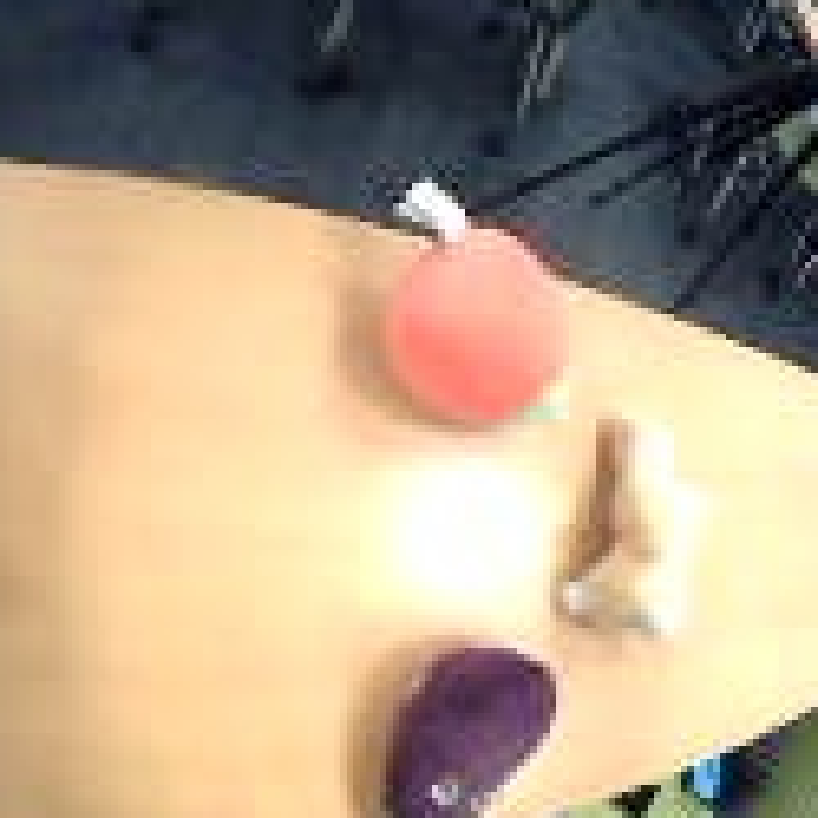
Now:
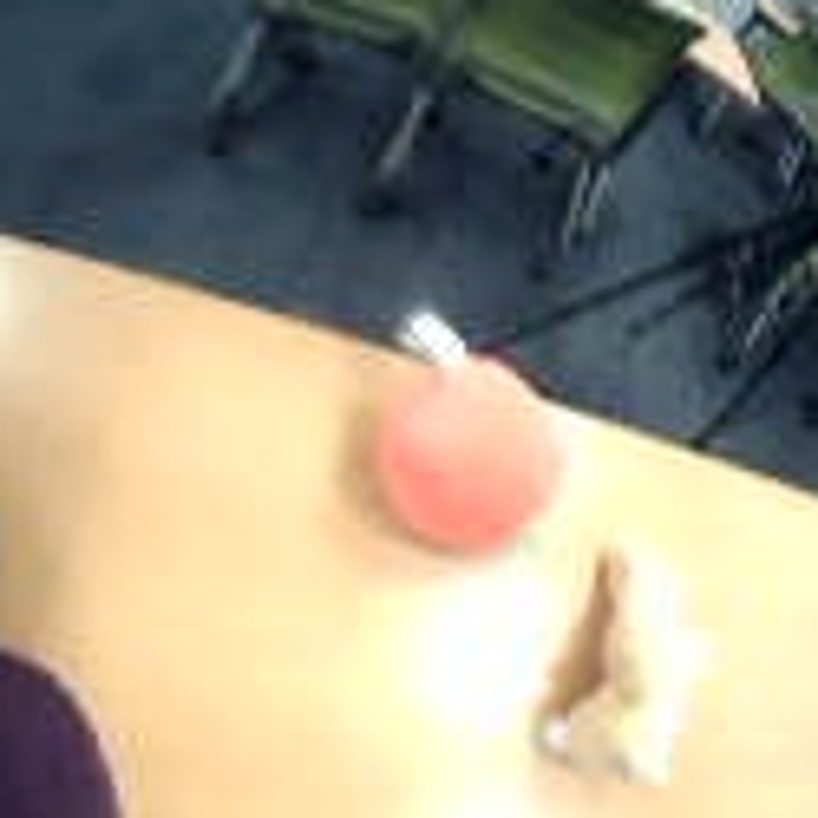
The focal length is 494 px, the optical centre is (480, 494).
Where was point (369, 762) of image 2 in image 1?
[395, 624]
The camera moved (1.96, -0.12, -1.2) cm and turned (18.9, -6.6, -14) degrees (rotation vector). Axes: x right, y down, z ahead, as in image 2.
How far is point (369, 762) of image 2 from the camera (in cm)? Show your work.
Match in image 1: (395, 624)
Lens distortion: too large to triangulate
Depth ≈ 30.4 cm
